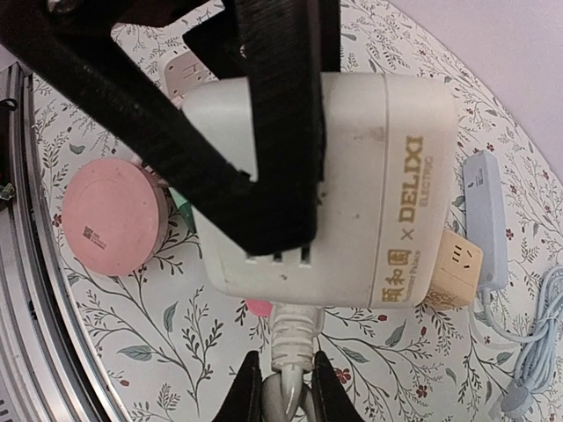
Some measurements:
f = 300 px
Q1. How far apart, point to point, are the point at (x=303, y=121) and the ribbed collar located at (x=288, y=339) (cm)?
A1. 6.5 centimetres

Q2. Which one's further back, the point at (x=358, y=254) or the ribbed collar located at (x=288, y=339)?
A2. The ribbed collar located at (x=288, y=339)

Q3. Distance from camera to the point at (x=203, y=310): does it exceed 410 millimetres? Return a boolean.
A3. False

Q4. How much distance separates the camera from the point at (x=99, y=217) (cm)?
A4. 22.0 centimetres

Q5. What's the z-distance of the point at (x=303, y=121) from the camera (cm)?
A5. 4.5 centimetres

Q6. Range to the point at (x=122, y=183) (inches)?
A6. 8.7 inches

